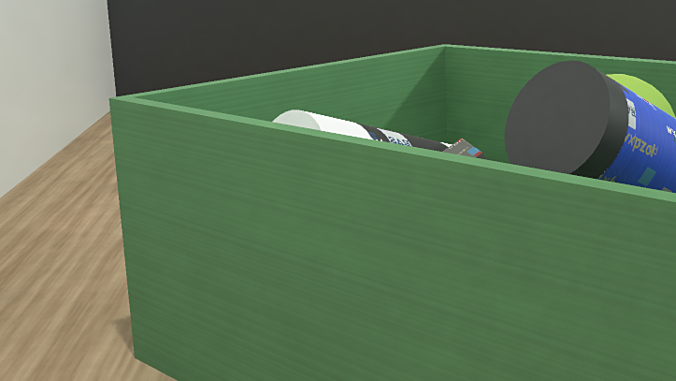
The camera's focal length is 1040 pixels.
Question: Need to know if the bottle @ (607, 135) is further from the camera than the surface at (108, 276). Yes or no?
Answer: no

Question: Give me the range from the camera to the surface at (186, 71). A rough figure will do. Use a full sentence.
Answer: The depth of the surface at (186, 71) is 165 cm.

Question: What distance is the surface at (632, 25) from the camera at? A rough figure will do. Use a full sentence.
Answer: The surface at (632, 25) sits 162 cm from the camera.

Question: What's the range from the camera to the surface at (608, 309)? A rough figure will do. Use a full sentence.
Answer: From where the picture was taken, the surface at (608, 309) is about 38 cm away.

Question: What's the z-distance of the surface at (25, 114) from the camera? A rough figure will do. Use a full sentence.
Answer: The surface at (25, 114) lies at roughly 120 cm from the camera.

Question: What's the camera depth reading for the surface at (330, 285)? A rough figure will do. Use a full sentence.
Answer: Measured from the camera, the surface at (330, 285) is 50 cm away.

